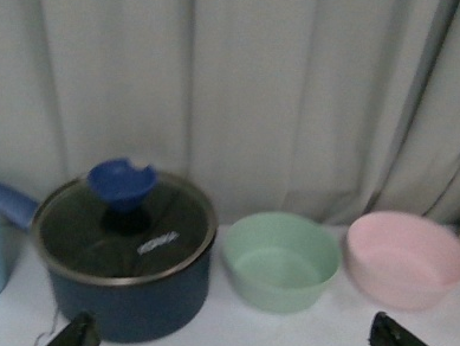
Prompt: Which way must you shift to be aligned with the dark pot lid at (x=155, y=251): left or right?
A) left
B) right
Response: A)

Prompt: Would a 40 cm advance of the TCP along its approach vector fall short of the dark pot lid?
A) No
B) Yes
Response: A)

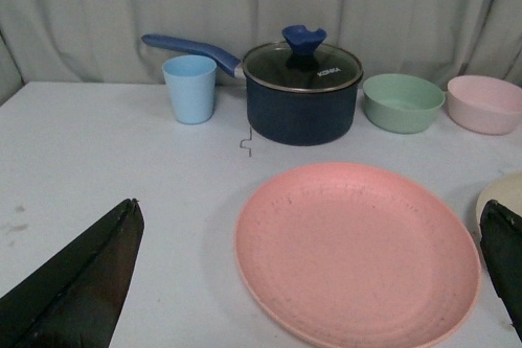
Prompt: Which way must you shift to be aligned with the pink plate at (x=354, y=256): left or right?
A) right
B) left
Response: A)

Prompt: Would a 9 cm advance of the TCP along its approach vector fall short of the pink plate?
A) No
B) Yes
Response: B)

